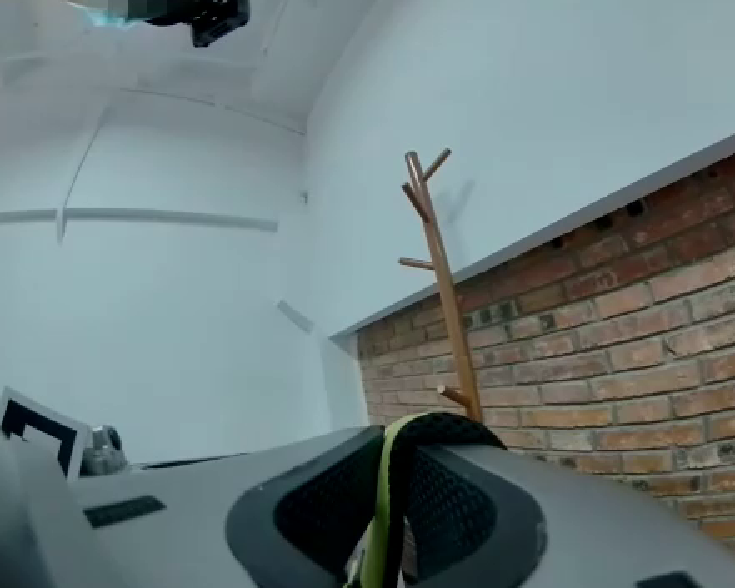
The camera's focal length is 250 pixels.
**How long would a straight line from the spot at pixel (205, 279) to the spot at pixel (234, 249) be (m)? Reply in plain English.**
A string stretched from the spot at pixel (205, 279) to the spot at pixel (234, 249) would measure 0.229 meters.

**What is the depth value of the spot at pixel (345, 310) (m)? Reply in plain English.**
The distance from the camera to the spot at pixel (345, 310) is 1.094 meters.

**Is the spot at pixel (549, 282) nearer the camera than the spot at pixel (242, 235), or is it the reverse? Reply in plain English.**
The nearer to the camera, of the spot at pixel (549, 282) and the spot at pixel (242, 235), is the spot at pixel (549, 282).

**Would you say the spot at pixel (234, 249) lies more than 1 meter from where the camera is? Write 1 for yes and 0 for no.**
1

